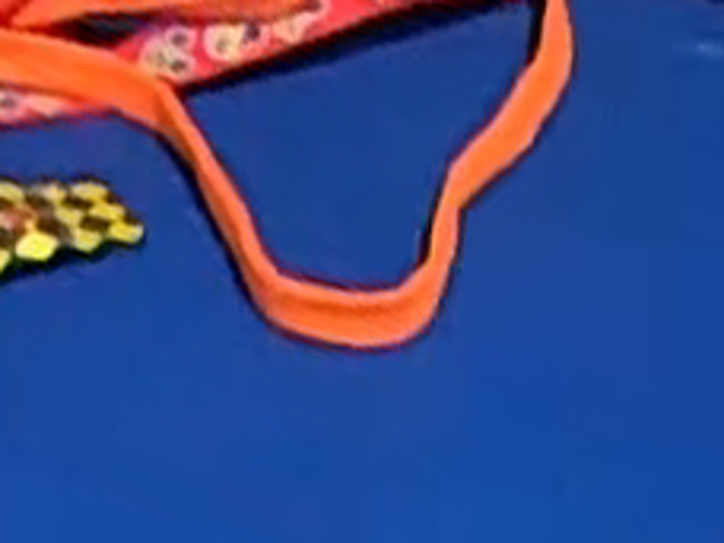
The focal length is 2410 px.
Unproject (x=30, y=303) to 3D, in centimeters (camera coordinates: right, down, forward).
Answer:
(-7.0, 0.7, 51.4)

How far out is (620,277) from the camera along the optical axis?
57.2 cm

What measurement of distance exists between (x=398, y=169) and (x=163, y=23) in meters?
0.071

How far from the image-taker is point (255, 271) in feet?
1.655

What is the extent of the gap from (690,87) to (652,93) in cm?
1.2

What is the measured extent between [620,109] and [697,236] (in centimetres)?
3.7

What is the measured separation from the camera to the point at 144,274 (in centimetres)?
53.0

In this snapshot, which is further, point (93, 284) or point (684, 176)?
point (684, 176)

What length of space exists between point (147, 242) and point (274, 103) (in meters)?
0.073

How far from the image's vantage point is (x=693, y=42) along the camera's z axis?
2.006 ft

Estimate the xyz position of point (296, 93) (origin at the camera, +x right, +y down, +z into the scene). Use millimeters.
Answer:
(-16, -43, 589)

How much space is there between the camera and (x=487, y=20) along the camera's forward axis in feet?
1.988

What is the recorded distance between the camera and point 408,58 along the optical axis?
59.0cm

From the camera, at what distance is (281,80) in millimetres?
585

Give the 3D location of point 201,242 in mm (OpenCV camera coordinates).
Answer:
(-35, -6, 529)

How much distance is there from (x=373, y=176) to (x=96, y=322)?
11.0 centimetres

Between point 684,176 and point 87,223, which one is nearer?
point 87,223

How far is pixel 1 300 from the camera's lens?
20.15 inches

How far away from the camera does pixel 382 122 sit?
0.597 metres
